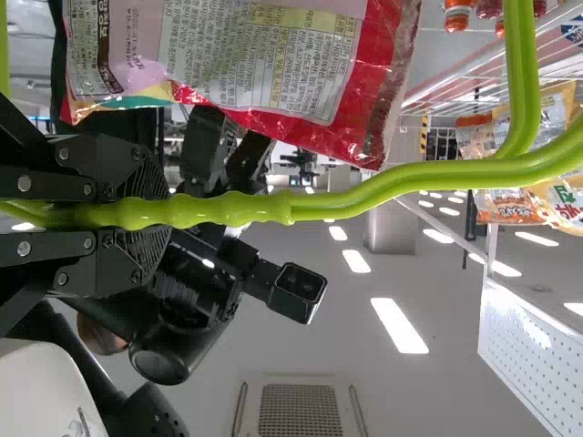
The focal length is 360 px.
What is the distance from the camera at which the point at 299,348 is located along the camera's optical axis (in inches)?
109.08

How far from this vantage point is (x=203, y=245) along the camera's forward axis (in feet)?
1.087

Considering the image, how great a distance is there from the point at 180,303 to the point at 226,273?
0.073 m

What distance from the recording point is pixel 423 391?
2353 mm

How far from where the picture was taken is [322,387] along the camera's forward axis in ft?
7.696

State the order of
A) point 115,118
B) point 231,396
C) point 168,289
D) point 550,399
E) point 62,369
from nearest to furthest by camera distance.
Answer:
point 62,369 < point 168,289 < point 550,399 < point 115,118 < point 231,396

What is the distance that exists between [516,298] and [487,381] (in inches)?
88.84

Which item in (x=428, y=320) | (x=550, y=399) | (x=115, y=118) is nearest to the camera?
(x=550, y=399)

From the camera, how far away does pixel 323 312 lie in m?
3.288

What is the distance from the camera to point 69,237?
11.4 centimetres

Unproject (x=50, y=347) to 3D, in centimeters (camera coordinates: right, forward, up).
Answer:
(-17.8, 26.2, -9.8)

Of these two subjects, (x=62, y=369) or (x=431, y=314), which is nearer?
(x=62, y=369)

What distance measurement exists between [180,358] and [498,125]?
22.39 inches

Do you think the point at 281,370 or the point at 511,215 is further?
the point at 281,370

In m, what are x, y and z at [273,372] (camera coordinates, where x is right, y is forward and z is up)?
(-0.120, 2.510, -1.113)

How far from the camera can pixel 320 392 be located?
7.526 feet

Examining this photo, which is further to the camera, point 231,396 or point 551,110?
point 231,396

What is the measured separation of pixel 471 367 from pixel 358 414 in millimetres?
1023

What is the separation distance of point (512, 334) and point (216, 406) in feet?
6.619

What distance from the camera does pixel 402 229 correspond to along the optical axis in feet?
15.989

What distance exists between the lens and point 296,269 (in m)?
0.356

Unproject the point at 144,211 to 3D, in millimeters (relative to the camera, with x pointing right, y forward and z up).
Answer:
(-51, 125, 1)

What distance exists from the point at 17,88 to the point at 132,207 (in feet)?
17.459
